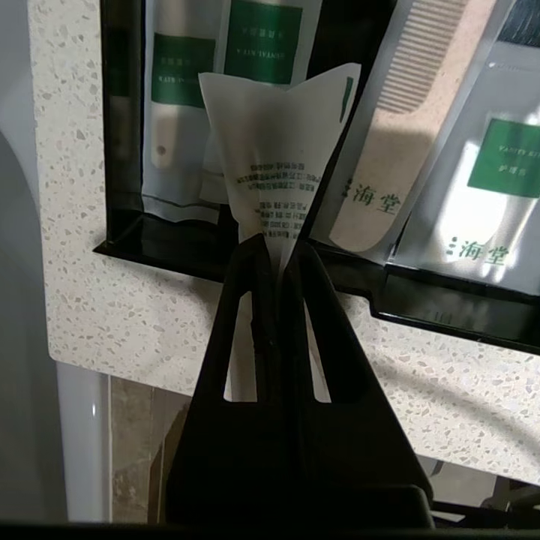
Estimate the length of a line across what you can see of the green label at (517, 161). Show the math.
Real size ≈ 2.8 cm
Edges: (511, 194), (525, 124)
Size in the image = √((525 − 511)² + (194 − 124)²) = 71 px
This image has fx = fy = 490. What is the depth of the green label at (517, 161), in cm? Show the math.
Distance from the camera = focal length × real size / size in the image = 490 × 2.8 / 71 = 19.3 cm
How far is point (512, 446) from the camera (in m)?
0.269
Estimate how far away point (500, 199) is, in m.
0.200
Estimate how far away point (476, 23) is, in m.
0.175
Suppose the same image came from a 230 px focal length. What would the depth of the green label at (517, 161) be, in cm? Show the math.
Distance from the camera = focal length × real size / size in the image = 230 × 2.8 / 71 = 9.1 cm
